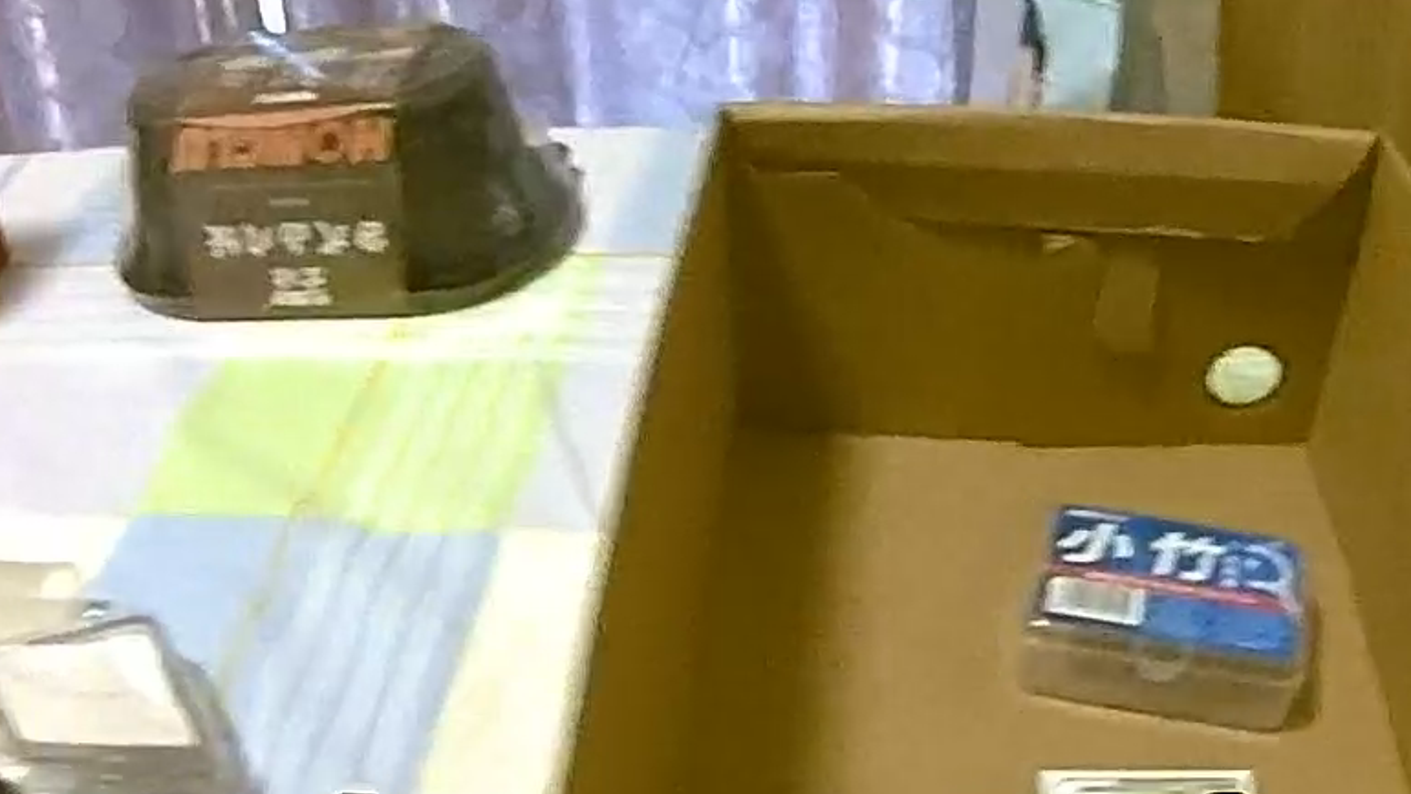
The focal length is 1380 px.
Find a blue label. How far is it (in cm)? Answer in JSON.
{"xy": [1163, 582], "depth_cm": 38.0}
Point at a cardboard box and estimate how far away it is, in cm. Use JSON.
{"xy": [928, 333], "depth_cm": 44.7}
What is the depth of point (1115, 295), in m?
0.427
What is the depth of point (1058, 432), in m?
0.470
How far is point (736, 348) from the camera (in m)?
0.455
